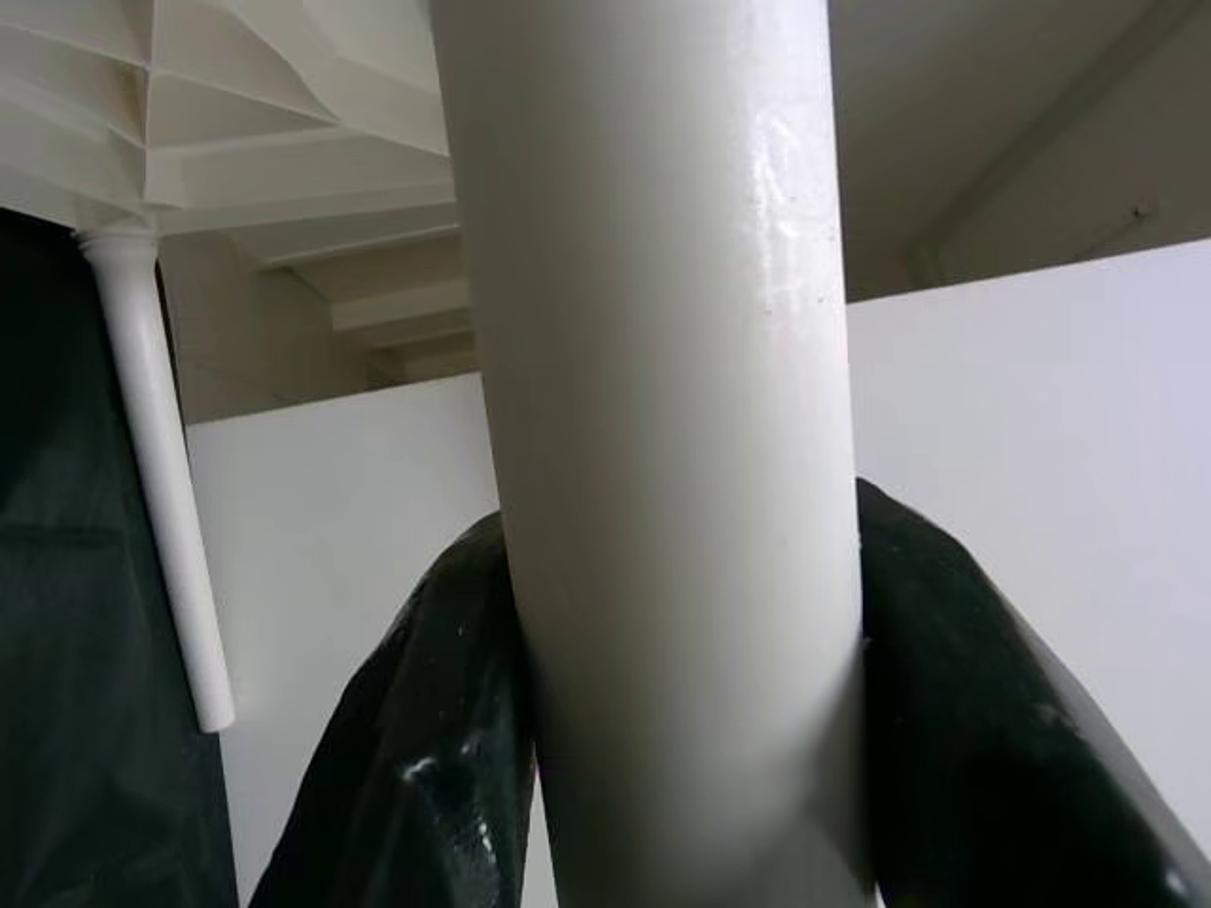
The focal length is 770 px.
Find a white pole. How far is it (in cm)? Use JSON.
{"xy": [646, 156], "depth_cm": 5.6}
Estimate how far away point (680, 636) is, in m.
0.060
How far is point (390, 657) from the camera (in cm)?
6.6
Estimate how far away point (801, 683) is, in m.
0.062
